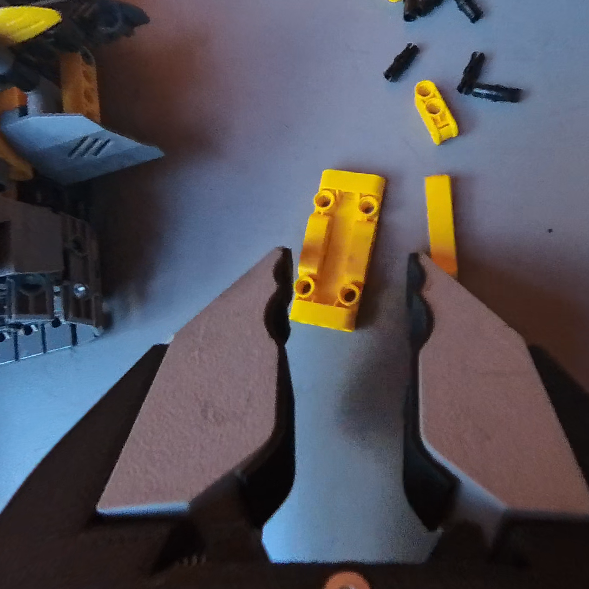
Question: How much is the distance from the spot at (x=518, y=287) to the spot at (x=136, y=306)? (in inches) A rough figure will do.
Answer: 6 in

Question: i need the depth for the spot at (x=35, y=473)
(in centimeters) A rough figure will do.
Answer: 7 cm

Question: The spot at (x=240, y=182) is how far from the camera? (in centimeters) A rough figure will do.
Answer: 18 cm

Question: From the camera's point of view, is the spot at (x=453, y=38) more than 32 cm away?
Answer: no

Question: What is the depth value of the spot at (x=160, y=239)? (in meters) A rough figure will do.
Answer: 0.18 m

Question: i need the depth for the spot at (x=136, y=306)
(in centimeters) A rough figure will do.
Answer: 18 cm

